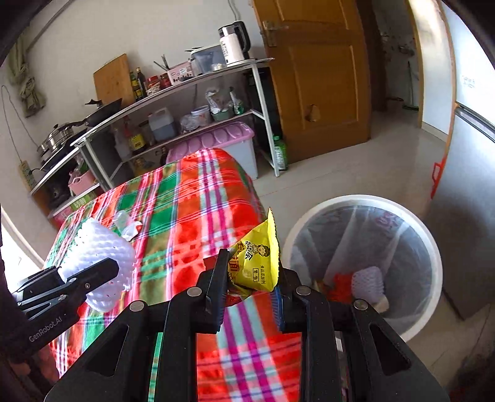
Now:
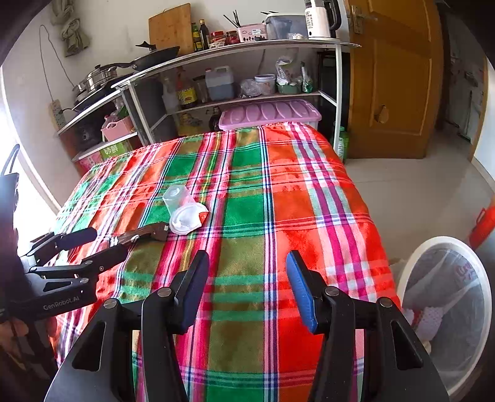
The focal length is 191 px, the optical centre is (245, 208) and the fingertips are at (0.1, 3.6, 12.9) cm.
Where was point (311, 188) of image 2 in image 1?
[203, 193]
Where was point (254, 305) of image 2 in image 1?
[161, 267]
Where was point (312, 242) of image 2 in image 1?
[196, 225]
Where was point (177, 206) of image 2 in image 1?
[124, 226]
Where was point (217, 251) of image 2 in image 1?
[145, 244]
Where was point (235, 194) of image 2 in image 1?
[157, 210]
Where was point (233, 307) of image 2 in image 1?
[151, 271]
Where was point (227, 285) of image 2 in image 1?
[148, 260]
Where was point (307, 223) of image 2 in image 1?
[195, 215]
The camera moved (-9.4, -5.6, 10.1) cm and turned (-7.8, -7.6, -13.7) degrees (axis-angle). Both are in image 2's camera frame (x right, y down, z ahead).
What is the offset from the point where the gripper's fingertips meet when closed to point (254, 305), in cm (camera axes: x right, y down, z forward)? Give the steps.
Match in image 1: (161, 267)
Lens distortion: large, but it mostly cancels out here
Without the rotation = (161, 267) rotated by (7.8, 7.6, 13.7) degrees = (184, 221)
Shift in y = 221 - 305 = -84 px
Pixels from centre = 221 - 208 = 13 px
Depth = (focal length × move down - pixels from centre × move ahead) / shift = (191 × (-5.6) - 13 × 10.1) / (-84) = (-1069.6 - 131.3) / (-84) = -1200.9 / (-84) = 14.3 cm
Right of the camera ≈ 0.7 cm
Down from the camera ≈ 8.0 cm
Offset = (right, down, depth) - fingertips = (0.7, 8.0, 14.3) - (0.1, 3.6, 12.9) = (0.6, 4.4, 1.4) cm
Between the fingers? no
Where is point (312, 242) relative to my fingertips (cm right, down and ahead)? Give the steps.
Match in image 1: (196, 225)
Lens distortion: too large to triangulate
Depth ≈ 16.4 cm
Right of the camera ≈ 6.0 cm
Down from the camera ≈ 3.1 cm
Offset = (right, down, depth) - fingertips = (6.0, 3.1, 16.4) - (0.1, 3.6, 12.9) = (5.9, -0.5, 3.5) cm
Between the fingers? no
